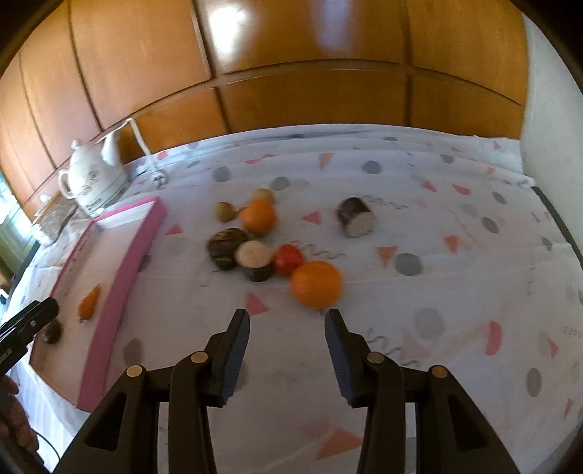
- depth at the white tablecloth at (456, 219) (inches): 8.7
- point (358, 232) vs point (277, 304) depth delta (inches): 1.3
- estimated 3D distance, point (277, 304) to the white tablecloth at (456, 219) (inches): 9.4
